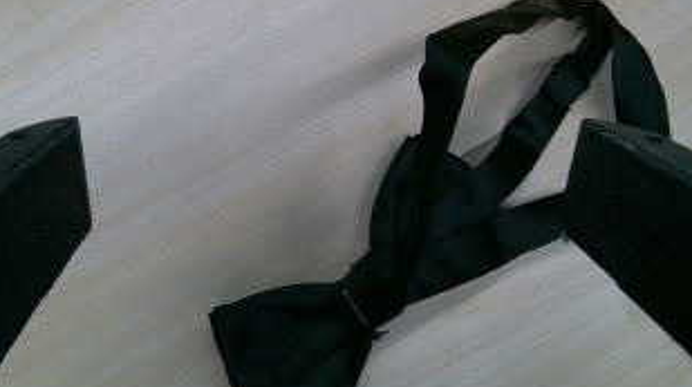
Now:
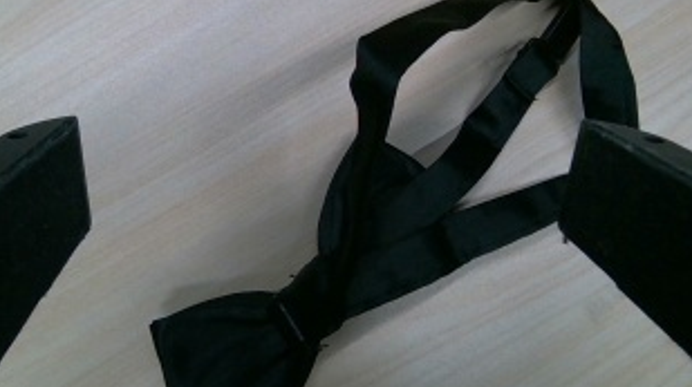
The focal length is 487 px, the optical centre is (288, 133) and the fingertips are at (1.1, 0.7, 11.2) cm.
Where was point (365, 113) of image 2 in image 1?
[431, 107]
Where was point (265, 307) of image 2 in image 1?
[324, 295]
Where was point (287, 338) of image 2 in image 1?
[347, 325]
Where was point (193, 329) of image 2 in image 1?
[253, 317]
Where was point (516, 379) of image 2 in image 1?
[563, 377]
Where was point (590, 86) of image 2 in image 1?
[622, 97]
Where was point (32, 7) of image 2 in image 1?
[98, 12]
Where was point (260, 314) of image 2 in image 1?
[320, 302]
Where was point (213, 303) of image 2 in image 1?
[271, 293]
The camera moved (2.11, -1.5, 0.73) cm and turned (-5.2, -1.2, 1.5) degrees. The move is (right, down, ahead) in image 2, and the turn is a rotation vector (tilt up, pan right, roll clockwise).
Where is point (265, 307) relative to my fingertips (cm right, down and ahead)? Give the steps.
Same point in image 1: (324, 295)
Lens distortion: small
Corrected for the turn = (324, 295) rotated by (5.2, 1.2, -1.5) degrees = (337, 246)
Disparity in x = 337 - 265 = 72 px
Pixels from centre = 337 - 288 = 49 px
Depth = (focal length * move right - pixels from centre * move ahead) / disparity = (487 * 2.11 - 49 * 0.73) / 72 = (1027.57 - 35.77) / 72 = 991.8 / 72 = 13.8 cm
Right of the camera = (x - centre x) * depth / focal length = (265 - 288) * 13.8 / 487 = -0.7 cm
Down from the camera = (y - centre y) * depth / focal length = (307 - 133) * 13.8 / 487 = 4.9 cm
From the fingertips = (right, down, depth) - fingertips = (-0.7, 4.9, 13.8) - (1.1, 0.7, 11.2) = (-1.8, 4.2, 2.6) cm
Between the fingers? no
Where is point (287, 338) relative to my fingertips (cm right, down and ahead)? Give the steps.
Same point in image 1: (347, 325)
Lens distortion: small
Corrected for the turn = (347, 325) rotated by (5.2, 1.2, -1.5) degrees = (360, 274)
Disparity in x = 360 - 287 = 73 px
Pixels from centre = 360 - 288 = 72 px
Depth = (focal length * move right - pixels from centre * move ahead) / disparity = (487 * 2.11 - 72 * 0.73) / 73 = (1027.57 - 52.56) / 73 = 975.01 / 73 = 13.4 cm
Right of the camera = (x - centre x) * depth / focal length = (287 - 288) * 13.4 / 487 = 0.0 cm
Down from the camera = (y - centre y) * depth / focal length = (338 - 133) * 13.4 / 487 = 5.6 cm
From the fingertips = (right, down, depth) - fingertips = (0.0, 5.6, 13.4) - (1.1, 0.7, 11.2) = (-1.1, 4.9, 2.2) cm
Between the fingers? no
